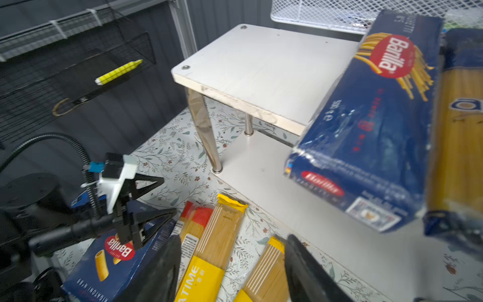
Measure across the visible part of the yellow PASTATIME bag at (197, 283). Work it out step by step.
Actual size ≈ 7.9 cm
Edge pixels: (183, 278), (218, 291)
Apparent size = √((218 - 183)² + (291 - 278)²) = 37 px
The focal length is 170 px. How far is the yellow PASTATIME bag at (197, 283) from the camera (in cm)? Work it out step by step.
Distance from the camera = focal length · actual size / apparent size = 170 · 7.9 / 37 = 36.3 cm
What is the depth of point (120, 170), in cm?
27.7
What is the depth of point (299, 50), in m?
0.262
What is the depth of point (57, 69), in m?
0.435
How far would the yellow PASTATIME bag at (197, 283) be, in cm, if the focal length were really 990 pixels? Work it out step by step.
Distance from the camera = focal length · actual size / apparent size = 990 · 7.9 / 37 = 211.4 cm
